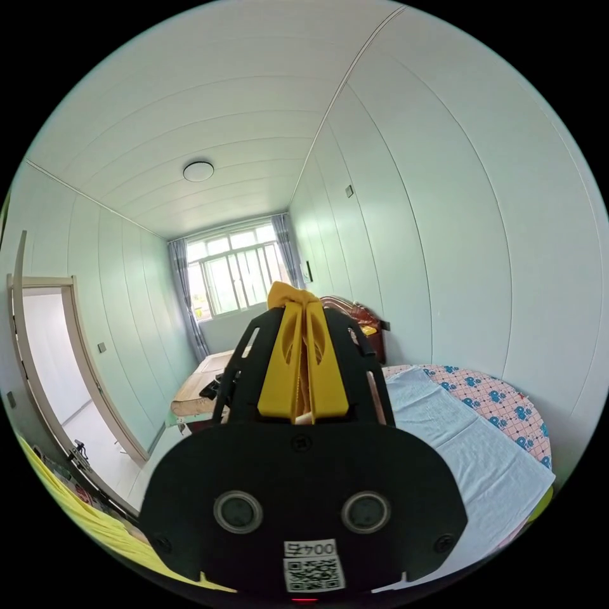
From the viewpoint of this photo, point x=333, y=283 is 2.45 meters away.
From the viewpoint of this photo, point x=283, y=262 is 3.62 meters away.
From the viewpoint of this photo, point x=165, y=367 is 2.24 meters away.
